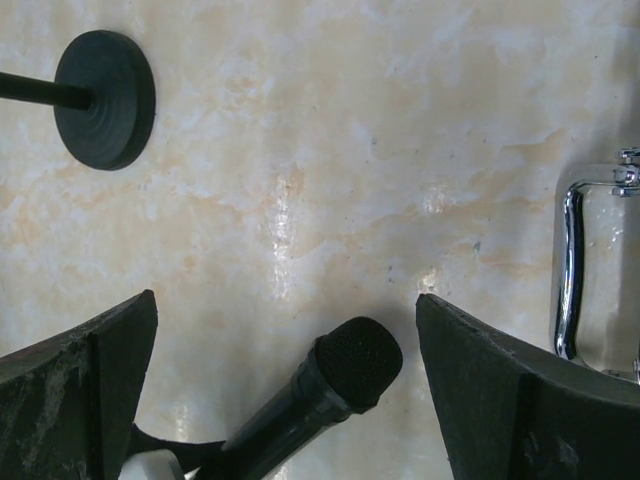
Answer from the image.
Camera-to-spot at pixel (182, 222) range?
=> 330 mm, roughly.
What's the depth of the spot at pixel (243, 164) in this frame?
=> That's 299 mm.
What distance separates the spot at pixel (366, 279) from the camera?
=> Roughly 269 mm.
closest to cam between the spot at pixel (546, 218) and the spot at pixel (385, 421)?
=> That's the spot at pixel (546, 218).
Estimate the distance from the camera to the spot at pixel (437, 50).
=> 235 mm from the camera.
